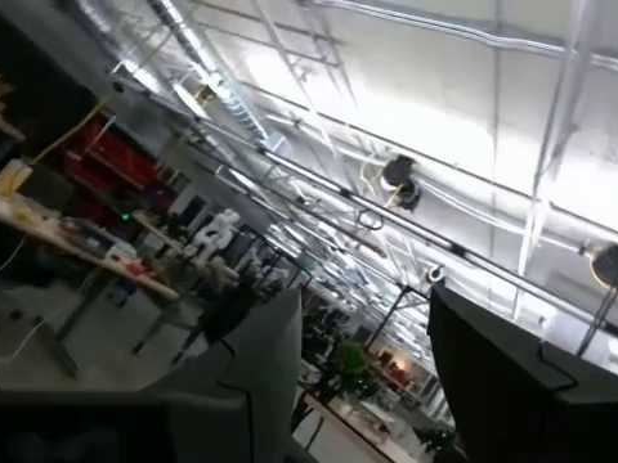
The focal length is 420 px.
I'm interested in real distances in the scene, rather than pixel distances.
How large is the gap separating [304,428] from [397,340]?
1797 mm

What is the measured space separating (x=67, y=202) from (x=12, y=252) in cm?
62.4

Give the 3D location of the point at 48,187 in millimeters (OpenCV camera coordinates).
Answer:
(-1635, -278, 2648)

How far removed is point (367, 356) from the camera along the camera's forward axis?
2747mm

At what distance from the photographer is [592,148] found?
2.65 m

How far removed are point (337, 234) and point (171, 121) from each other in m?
2.67

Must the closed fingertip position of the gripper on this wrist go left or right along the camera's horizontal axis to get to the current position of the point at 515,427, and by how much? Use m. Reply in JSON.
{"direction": "right", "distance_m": 0.018}

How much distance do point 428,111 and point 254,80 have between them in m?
2.30

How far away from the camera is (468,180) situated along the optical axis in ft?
13.06

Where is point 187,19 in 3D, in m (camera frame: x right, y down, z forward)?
(-1.253, -2.184, 4.324)

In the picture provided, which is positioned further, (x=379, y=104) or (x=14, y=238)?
(x=379, y=104)

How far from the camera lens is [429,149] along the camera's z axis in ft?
12.97

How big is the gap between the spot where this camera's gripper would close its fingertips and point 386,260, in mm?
5318

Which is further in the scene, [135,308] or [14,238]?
[135,308]

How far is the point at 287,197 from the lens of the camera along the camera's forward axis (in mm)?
5581

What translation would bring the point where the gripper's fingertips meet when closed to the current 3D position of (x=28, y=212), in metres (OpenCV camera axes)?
(-1.514, -0.119, 2.153)

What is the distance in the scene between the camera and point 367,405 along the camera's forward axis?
2811mm

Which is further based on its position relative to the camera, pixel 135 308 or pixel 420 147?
pixel 135 308

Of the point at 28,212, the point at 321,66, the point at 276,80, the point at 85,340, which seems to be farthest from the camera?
the point at 276,80

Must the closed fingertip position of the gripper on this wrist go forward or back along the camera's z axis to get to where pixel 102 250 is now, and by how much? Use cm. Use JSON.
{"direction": "forward", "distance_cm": 238.3}

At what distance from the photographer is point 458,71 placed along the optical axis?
2.87 metres

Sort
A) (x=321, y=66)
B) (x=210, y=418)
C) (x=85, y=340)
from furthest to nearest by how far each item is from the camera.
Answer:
(x=321, y=66) → (x=85, y=340) → (x=210, y=418)

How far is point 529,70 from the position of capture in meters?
2.49

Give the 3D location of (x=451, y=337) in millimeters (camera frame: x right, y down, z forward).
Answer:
(31, 23, 88)

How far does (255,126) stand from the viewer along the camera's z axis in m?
5.48

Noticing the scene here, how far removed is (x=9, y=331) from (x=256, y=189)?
337.2cm

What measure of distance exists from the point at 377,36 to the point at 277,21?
1.07 metres
